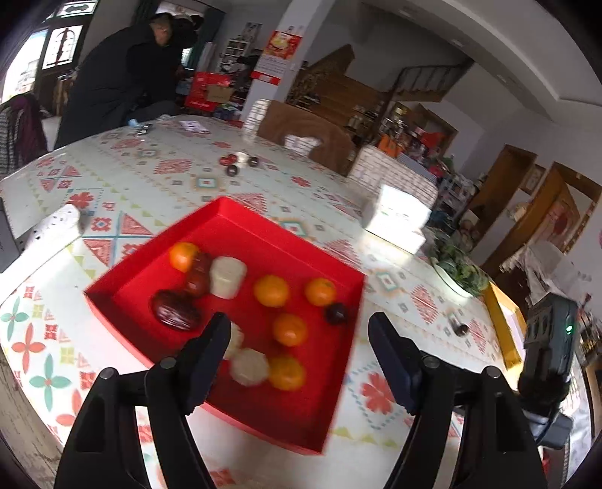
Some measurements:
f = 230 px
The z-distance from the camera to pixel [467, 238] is 2.876 m.
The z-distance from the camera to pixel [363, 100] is 3.264 m.
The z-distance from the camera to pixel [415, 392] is 0.063 m.
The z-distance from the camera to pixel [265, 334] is 0.221 m.
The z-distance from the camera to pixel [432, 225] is 3.470 m.
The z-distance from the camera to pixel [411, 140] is 2.581 m.
